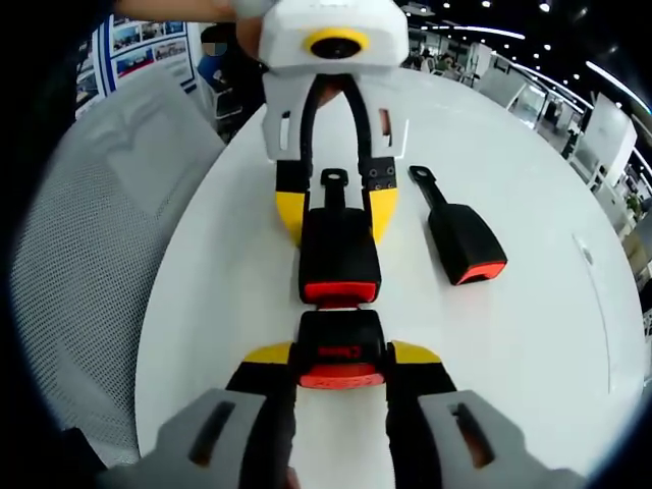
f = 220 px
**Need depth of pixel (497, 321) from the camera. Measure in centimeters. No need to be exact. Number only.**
13

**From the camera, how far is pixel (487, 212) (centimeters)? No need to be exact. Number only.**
21

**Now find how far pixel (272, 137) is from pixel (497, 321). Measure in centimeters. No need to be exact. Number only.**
22

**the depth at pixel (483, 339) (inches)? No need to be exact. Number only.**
5

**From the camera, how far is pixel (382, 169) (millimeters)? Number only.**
137

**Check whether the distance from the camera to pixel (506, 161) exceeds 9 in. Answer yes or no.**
yes

